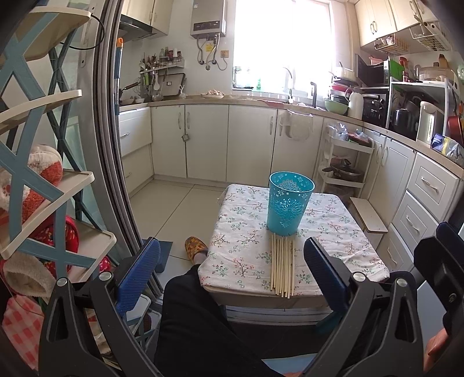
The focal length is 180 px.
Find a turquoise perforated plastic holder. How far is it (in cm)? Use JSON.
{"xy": [282, 198], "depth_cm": 44.4}
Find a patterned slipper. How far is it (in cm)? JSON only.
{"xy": [194, 245], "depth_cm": 93.7}
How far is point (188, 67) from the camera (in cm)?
157.6
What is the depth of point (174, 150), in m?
1.50
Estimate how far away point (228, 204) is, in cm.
63.5
